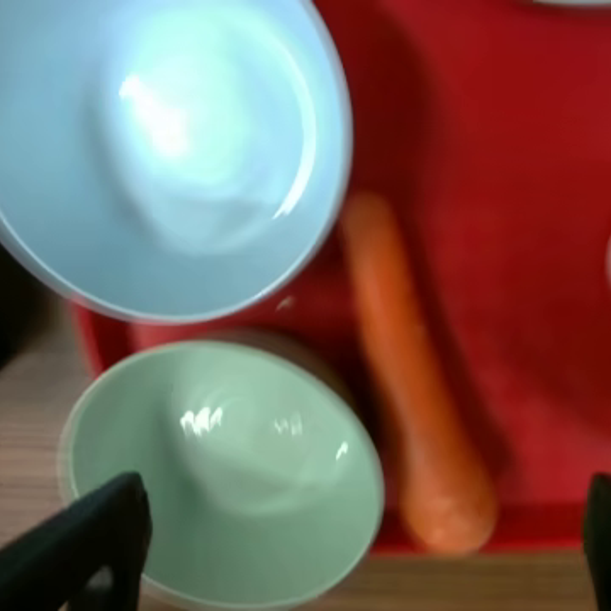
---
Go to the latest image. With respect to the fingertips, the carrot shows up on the right side of the frame.
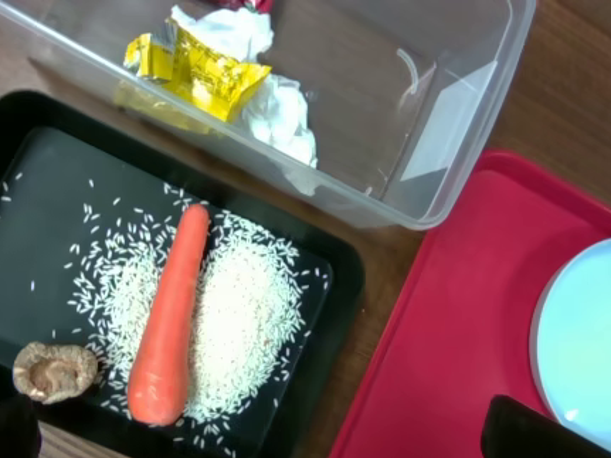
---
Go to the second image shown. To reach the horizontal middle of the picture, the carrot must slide right.
